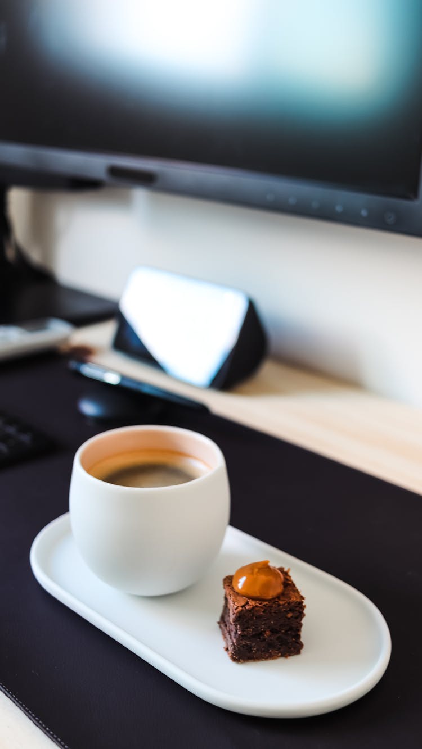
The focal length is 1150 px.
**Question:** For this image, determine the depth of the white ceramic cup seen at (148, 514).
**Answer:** approximately 57.0 centimeters

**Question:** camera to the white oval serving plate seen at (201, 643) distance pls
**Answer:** approximately 57.3 centimeters

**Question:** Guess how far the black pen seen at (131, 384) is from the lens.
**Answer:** approximately 83.0 centimeters

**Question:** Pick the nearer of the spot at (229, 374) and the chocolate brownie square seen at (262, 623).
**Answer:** the chocolate brownie square seen at (262, 623)

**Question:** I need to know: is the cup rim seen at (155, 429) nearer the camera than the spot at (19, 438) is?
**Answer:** yes

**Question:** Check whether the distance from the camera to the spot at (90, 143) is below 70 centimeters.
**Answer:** no

